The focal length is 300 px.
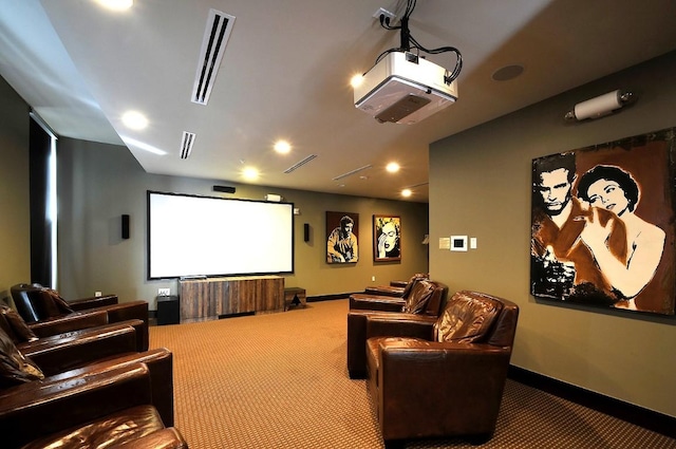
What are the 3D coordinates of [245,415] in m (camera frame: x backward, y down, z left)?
(-2.25, 1.44, 0.69)

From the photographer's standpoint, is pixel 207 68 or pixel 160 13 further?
pixel 207 68

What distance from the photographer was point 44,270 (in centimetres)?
411

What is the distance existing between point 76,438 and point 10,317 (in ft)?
4.78

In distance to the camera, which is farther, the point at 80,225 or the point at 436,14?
the point at 80,225

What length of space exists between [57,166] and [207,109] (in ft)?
12.0

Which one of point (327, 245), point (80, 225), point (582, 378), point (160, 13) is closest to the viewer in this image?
point (160, 13)

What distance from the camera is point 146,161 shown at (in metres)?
4.47

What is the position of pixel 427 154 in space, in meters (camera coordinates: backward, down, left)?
(-4.13, -0.96, -1.23)

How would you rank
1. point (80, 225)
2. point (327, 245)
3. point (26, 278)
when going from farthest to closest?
1. point (327, 245)
2. point (80, 225)
3. point (26, 278)

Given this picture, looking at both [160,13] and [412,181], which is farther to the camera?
[412,181]

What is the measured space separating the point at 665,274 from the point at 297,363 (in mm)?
3116

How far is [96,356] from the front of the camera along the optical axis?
217 cm

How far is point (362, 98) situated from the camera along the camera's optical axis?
1.73 metres

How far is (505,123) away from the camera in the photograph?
2.90 metres

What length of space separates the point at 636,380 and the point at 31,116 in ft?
21.2

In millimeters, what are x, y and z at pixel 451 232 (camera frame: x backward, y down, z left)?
(-3432, 97, -1301)

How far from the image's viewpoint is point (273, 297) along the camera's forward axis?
576 cm

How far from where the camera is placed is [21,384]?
1417mm

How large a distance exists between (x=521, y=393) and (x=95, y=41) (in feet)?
13.3

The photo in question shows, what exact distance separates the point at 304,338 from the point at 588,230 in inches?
134

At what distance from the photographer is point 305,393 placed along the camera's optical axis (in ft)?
8.46

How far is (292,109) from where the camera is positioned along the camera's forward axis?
2719 mm
